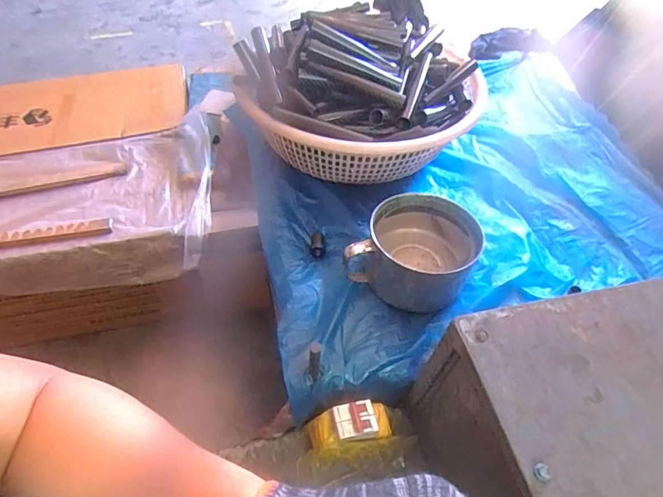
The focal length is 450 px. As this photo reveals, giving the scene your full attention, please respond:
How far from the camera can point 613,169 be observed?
78.8 cm

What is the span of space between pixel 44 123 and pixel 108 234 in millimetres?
563

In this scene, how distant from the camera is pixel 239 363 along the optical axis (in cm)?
140.9

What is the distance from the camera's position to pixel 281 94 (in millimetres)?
679

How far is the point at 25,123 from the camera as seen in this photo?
138.7 cm

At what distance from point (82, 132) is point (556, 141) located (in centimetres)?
140.8

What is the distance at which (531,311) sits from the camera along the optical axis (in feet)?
1.345

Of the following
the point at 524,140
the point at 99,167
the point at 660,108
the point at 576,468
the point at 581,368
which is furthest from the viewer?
the point at 99,167

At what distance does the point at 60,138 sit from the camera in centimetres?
143.9

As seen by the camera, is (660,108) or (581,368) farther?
(660,108)

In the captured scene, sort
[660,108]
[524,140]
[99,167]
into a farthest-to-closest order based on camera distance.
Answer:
[99,167] → [660,108] → [524,140]

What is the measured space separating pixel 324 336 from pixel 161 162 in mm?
997

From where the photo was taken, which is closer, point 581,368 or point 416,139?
point 581,368

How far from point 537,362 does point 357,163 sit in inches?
15.04

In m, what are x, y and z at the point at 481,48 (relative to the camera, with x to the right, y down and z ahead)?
(0.482, -0.648, 1.470)

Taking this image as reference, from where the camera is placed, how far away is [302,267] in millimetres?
633

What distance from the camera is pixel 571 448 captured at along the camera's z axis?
0.337 meters

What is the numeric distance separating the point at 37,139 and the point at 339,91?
1223 mm

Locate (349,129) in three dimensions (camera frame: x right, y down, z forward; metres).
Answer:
(0.025, -0.174, 0.656)

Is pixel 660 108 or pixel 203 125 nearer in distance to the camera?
pixel 660 108

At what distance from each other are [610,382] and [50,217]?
1.307 meters

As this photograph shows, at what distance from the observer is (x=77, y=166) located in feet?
4.272

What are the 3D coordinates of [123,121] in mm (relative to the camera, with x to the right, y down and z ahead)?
(-712, -434, 1489)
